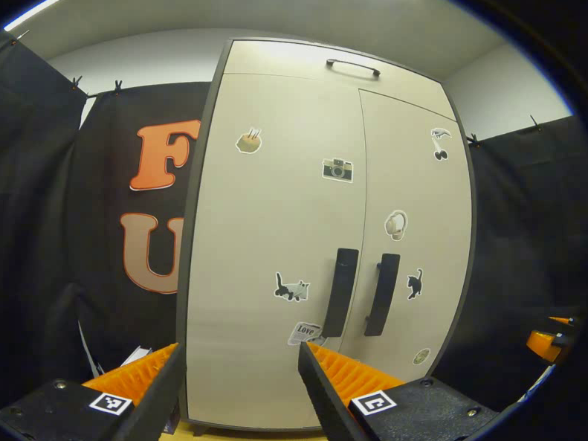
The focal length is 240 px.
From the camera's point of view, which is nearer: the spot at pixel [127, 120] or the spot at pixel [246, 369]? Tell me briefly. -> Should be the spot at pixel [246, 369].
Estimate depth: the beige cabinet at [291, 223]. Use mm. Tell me briefly. -> It's about 344 mm away.
The spot at pixel [211, 187] closer than 200 mm to the lens? Yes or no? -> No
what depth is the spot at pixel [332, 271] at
Use mm. Tell me briefly. -> Depth: 352 mm.
Is the spot at pixel [236, 193] more distant from the camera than 100 mm? Yes or no? -> Yes
Estimate how far from the lens the spot at pixel [276, 216] is. Use mm. Tell me briefly. -> That's 341 mm.
How far away from the viewer does the spot at pixel [270, 339] sit (mm)? Tell me briefly. -> Looks like 327 mm.
I'd like to know the distance between the beige cabinet at [291, 223] and the spot at pixel [211, 187]. Use mm. Tell me briefly. -> I get 131 mm.
